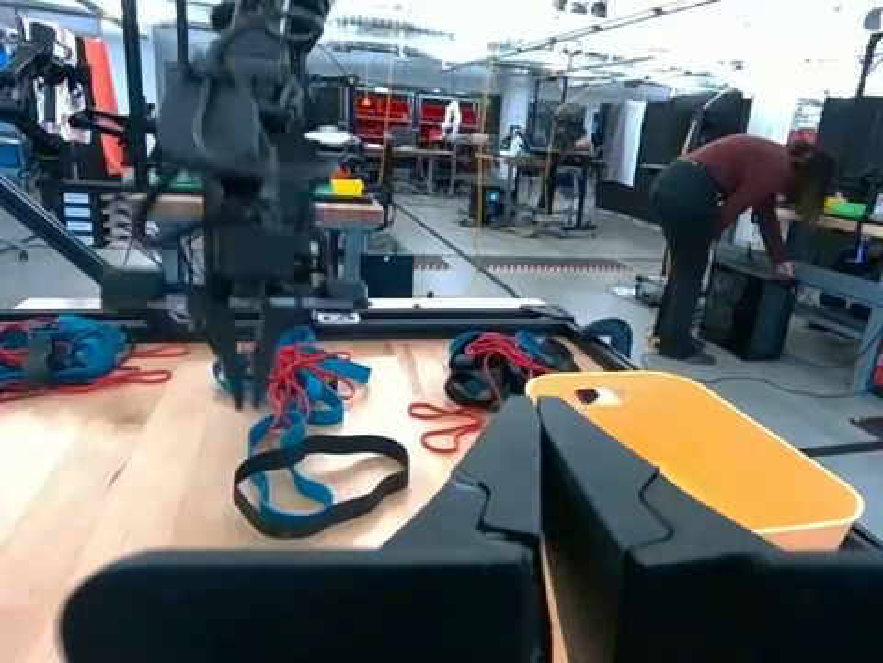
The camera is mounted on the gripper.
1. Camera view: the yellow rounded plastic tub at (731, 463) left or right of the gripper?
Right.
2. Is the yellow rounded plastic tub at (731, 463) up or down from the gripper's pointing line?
Down.
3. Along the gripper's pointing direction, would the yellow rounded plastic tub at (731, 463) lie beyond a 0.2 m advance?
Yes.
